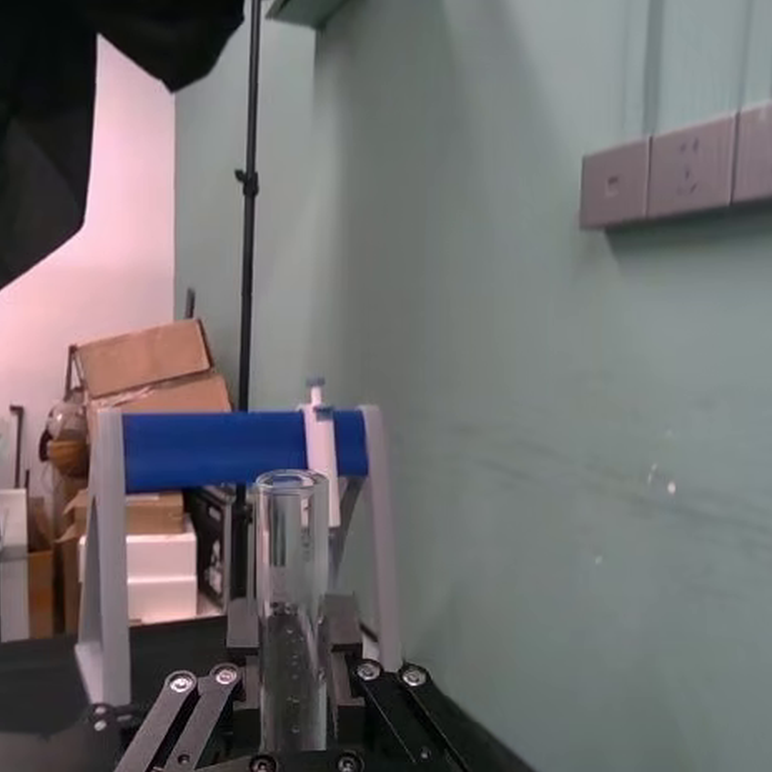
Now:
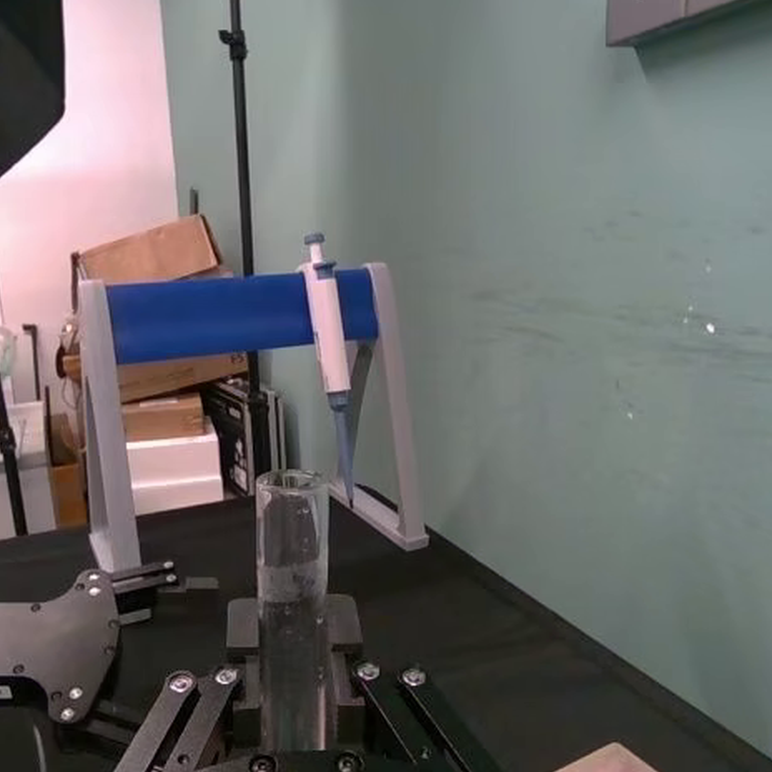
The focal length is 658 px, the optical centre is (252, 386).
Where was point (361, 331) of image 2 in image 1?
[353, 469]
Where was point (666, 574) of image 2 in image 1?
[632, 723]
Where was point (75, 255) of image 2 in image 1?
[73, 347]
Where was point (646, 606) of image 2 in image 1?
[613, 753]
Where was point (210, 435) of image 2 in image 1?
[189, 534]
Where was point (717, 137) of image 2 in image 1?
[675, 319]
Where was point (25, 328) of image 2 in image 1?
[12, 409]
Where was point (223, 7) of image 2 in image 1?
[235, 133]
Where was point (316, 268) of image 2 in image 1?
[316, 410]
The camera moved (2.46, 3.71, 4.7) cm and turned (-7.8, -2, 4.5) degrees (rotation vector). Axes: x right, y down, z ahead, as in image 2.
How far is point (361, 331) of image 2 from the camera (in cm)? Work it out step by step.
Match in image 1: (353, 469)
Lens distortion: small
Without the rotation = (353, 469) rotated by (7.8, 2, -4.5) degrees = (379, 370)
Disparity in y = 370 − 331 = 39 px
Pixels from centre = 370 − 386 = -16 px
Depth = (focal length × move down − pixels from centre × move ahead) ÷ disparity = (658 × 3.71 − (-16) × 4.7) ÷ 39 = (2441.18 − (-75.2)) ÷ 39 = 2516.38 ÷ 39 = 64.5 cm
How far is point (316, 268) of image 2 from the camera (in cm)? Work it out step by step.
Match in image 1: (316, 410)
Lens distortion: small
Without the rotation = (316, 410) rotated by (7.8, 2, -4.5) degrees = (338, 314)
Disparity in y = 314 − 268 = 46 px
Pixels from centre = 314 − 386 = -72 px
Depth = (focal length × move down − pixels from centre × move ahead) ÷ disparity = (658 × 3.71 − (-72) × 4.7) ÷ 46 = (2441.18 − (-338.4)) ÷ 46 = 2779.58 ÷ 46 = 60.4 cm
